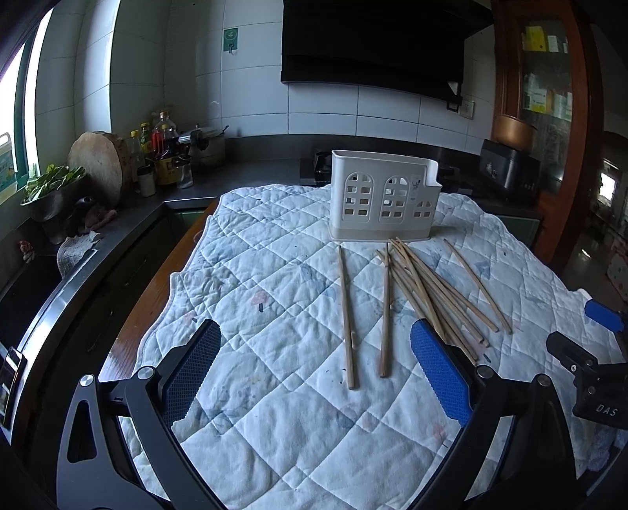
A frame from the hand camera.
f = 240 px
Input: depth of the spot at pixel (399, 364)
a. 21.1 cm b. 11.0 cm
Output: a.
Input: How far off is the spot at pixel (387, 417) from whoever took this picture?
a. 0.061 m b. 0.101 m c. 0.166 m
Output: c.
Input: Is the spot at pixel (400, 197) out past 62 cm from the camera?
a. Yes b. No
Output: b.
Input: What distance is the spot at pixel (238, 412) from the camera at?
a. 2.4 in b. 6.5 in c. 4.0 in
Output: b.
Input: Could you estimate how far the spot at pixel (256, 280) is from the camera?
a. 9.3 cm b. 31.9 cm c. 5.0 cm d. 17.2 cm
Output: b.
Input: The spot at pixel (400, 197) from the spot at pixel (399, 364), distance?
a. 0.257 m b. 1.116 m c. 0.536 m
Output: a.
